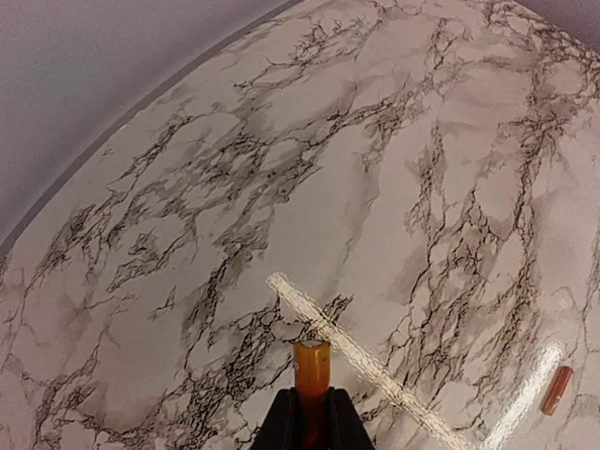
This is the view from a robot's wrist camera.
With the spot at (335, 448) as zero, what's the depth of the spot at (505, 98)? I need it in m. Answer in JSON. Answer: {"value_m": 0.261}
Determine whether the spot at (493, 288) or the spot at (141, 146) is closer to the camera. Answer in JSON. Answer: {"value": "spot at (493, 288)"}
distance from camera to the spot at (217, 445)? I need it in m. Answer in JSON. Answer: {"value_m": 0.223}
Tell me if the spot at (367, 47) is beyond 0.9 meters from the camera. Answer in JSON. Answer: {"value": false}
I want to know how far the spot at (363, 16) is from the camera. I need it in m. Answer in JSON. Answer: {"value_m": 0.399}
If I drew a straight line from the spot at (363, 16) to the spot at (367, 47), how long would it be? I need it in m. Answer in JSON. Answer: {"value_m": 0.074}
